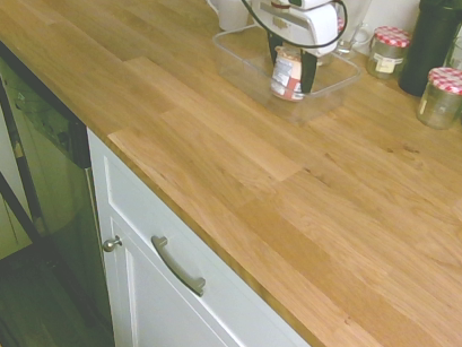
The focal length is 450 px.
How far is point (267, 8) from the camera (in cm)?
79.1
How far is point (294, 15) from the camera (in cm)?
72.5
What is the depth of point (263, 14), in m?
0.80
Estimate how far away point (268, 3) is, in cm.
78.1
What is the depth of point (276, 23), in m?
0.78
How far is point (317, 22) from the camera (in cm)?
67.1
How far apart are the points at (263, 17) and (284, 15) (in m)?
0.07
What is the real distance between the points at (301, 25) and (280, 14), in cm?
6.0
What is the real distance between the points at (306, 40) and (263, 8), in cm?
12.6
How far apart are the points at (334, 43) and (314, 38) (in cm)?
3.3
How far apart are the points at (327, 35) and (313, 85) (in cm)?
13.0
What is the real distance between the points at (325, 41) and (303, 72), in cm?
9.8
